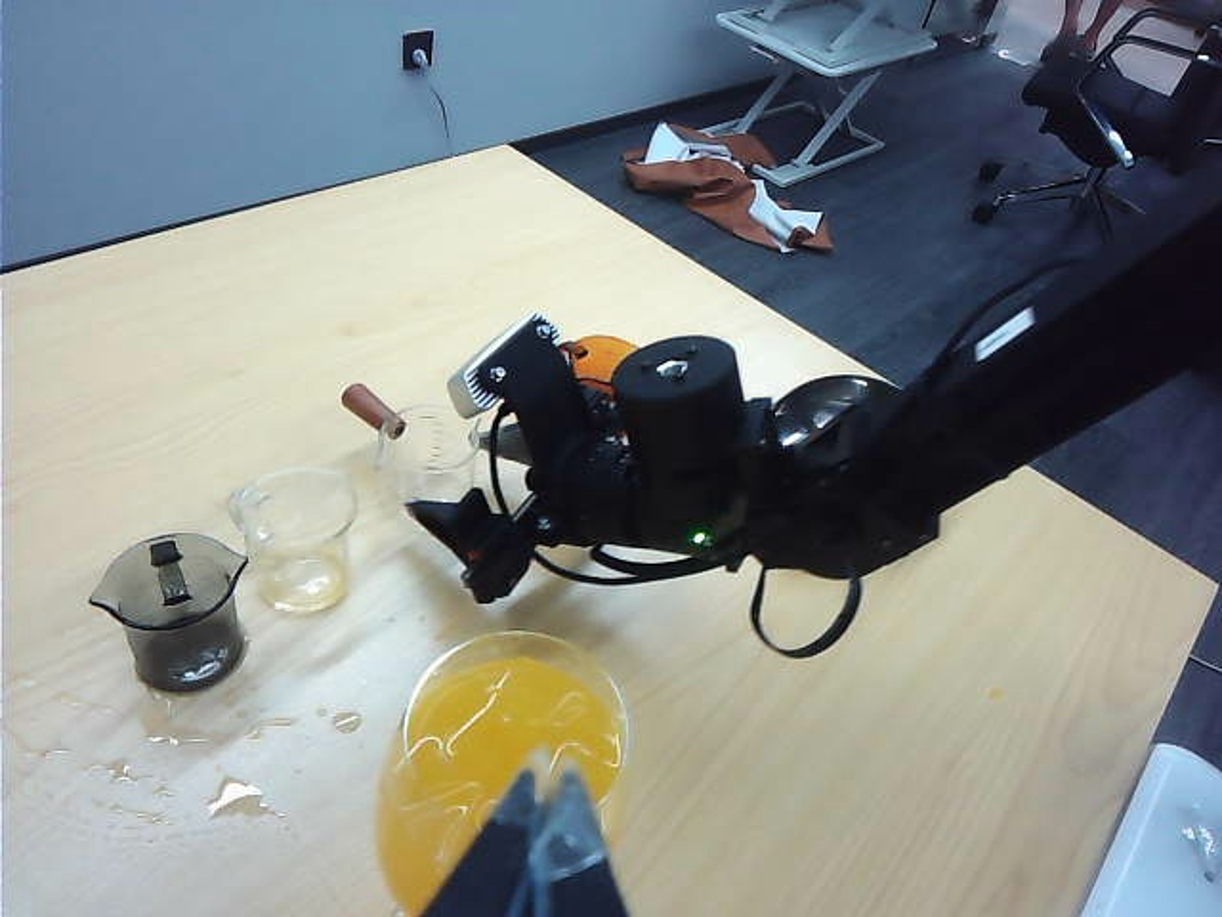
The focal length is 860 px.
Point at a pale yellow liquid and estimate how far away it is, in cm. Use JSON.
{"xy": [478, 721], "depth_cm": 26.8}
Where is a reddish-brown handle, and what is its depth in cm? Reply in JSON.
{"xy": [358, 400], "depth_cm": 56.5}
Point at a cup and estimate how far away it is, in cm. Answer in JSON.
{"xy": [294, 514], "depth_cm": 53.9}
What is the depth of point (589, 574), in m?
0.55
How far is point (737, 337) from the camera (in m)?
0.79
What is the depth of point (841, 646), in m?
0.55
